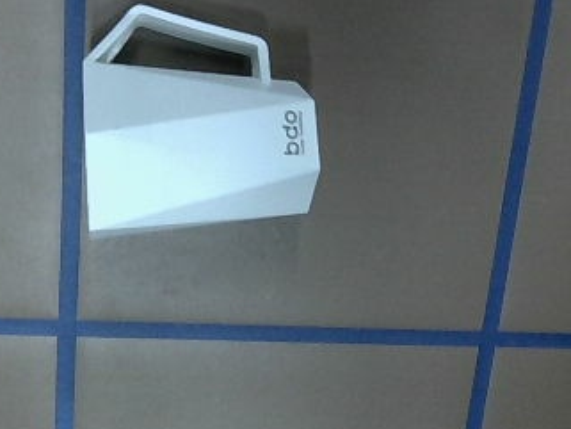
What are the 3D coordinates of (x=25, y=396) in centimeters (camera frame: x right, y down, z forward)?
(-15.0, 10.4, 47.4)

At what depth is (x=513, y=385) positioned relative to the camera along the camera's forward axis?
51.6cm

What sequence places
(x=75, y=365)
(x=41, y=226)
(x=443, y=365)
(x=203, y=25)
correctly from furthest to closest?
(x=443, y=365), (x=75, y=365), (x=41, y=226), (x=203, y=25)

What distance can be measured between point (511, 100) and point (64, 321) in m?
0.276

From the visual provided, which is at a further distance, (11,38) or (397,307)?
(397,307)

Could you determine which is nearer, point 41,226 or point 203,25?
point 203,25

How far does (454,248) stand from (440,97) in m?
0.089

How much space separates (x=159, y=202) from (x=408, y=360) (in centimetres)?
20.3

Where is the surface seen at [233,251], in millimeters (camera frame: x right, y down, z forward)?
(-29, 21, 463)

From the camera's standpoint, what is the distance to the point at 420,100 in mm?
450

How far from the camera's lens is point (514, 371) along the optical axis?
513 millimetres

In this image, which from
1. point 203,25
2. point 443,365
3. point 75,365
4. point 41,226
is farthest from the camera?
point 443,365

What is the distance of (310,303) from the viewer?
1.575 ft

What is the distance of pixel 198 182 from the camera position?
37.7 centimetres

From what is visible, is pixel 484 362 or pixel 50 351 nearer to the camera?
pixel 50 351

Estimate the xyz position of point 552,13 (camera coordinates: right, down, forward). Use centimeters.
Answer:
(14.2, -10.7, 44.4)

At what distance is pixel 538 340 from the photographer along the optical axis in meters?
0.509

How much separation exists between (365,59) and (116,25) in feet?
0.433

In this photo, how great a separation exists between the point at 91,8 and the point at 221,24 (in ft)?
0.219

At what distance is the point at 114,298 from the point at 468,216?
0.205 metres

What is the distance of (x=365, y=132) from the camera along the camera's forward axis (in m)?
0.451

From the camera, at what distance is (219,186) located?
0.380 metres

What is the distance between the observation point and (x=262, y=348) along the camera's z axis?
48.5cm
